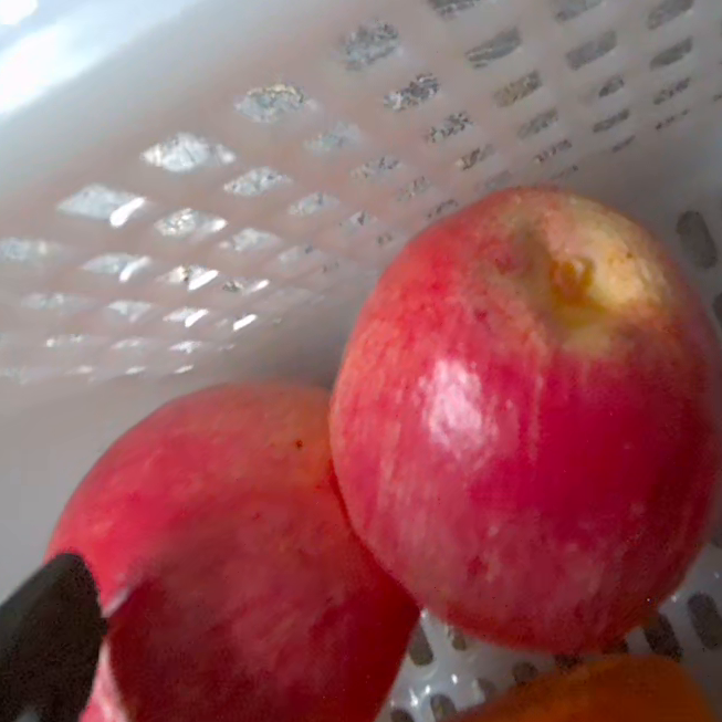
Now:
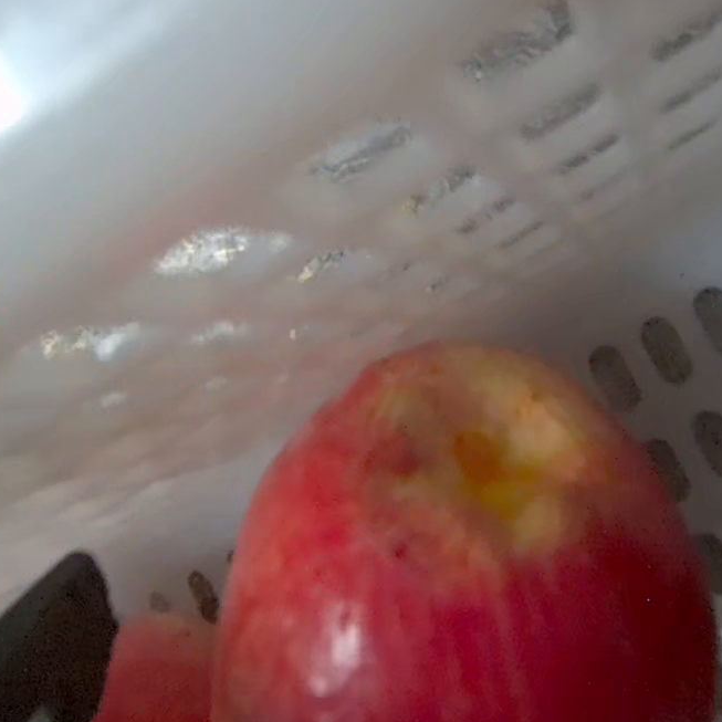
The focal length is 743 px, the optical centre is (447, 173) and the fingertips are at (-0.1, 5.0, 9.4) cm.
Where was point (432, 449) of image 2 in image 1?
[531, 262]
